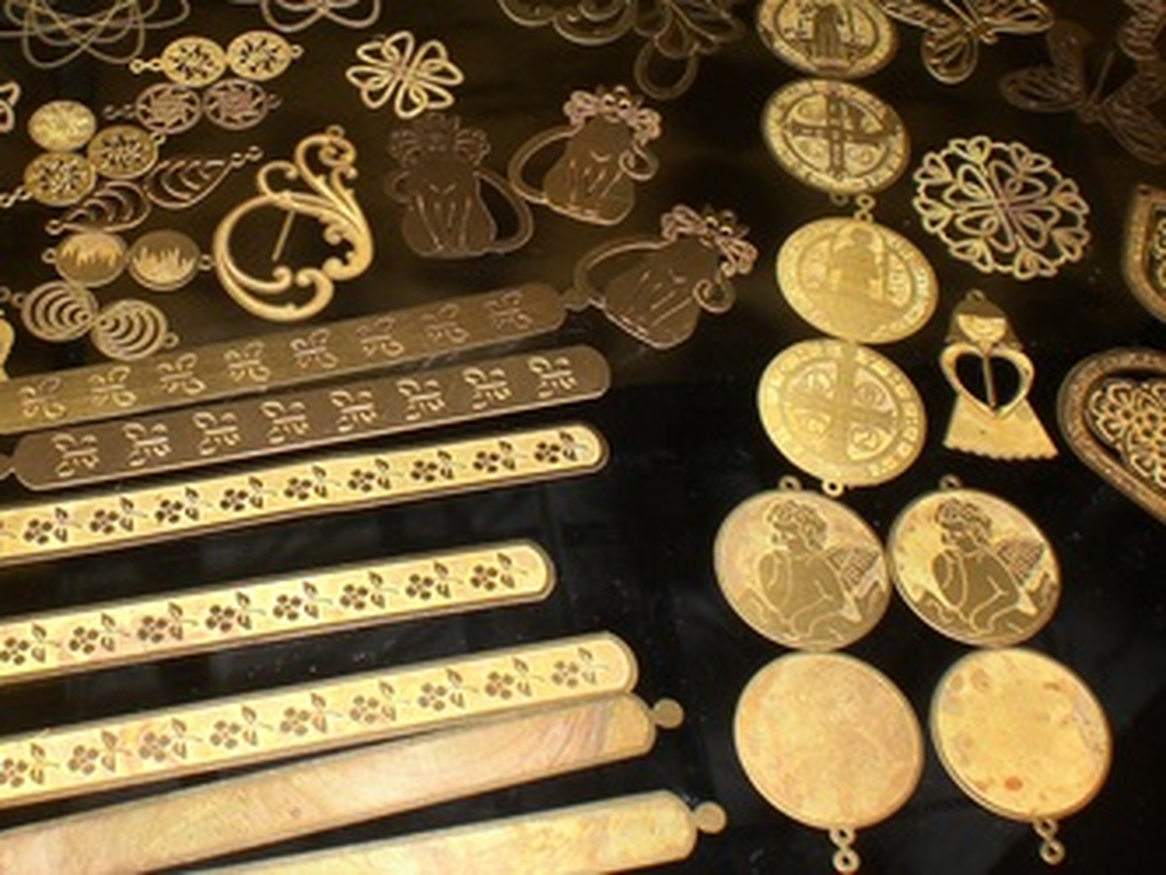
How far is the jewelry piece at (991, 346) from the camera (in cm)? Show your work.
Edges: (979, 290), (988, 458)
Actual span ≈ 3.5 cm
Apparent span = √((988 − 979)² + (458 − 290)²) = 168 px
Focal length ≈ 1690 px
Distance = focal length × actual span ÷ apparent span = 1690 × 3.5 ÷ 168 = 35.2 cm
